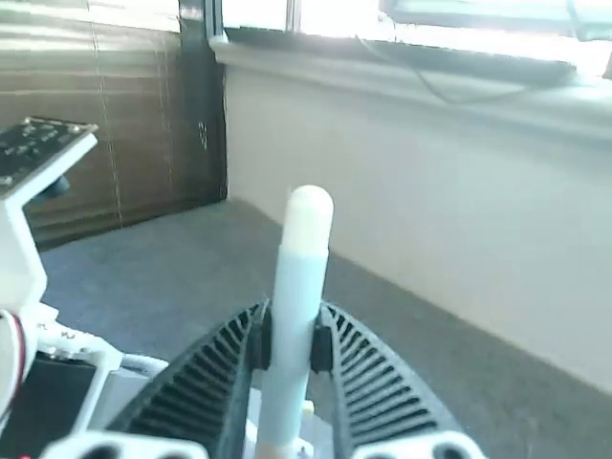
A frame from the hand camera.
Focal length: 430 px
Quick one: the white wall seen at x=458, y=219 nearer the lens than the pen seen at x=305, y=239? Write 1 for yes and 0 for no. 0
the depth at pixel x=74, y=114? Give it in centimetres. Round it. 61 centimetres
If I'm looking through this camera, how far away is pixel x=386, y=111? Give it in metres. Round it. 0.51 metres
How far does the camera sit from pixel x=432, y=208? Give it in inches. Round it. 20 inches
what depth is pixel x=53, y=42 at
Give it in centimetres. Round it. 56 centimetres
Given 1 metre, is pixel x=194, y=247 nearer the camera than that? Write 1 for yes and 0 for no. 1
